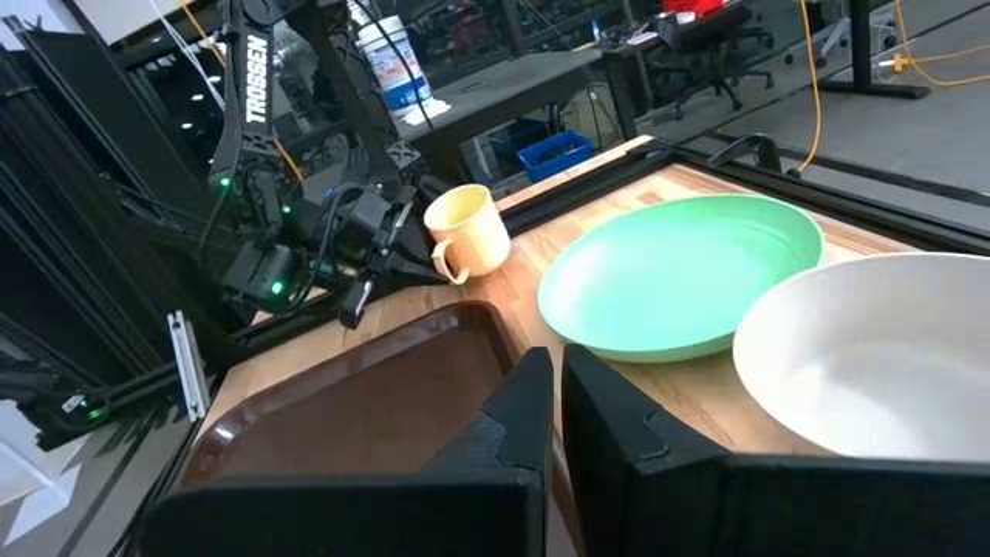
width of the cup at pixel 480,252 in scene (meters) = 0.083
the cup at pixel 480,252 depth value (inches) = 24.2
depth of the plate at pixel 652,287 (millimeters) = 490
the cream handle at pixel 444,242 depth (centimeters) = 60.5
